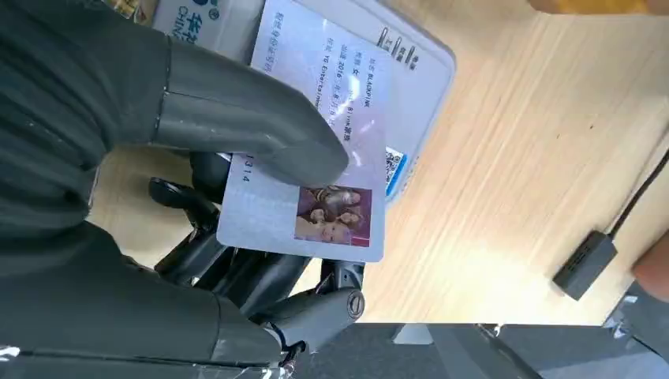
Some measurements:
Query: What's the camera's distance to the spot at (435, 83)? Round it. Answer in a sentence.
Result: I'd estimate 18 cm.
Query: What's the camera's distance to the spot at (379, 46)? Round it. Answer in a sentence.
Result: I'd estimate 15 cm.
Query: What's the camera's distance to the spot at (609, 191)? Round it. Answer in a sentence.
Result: I'd estimate 35 cm.
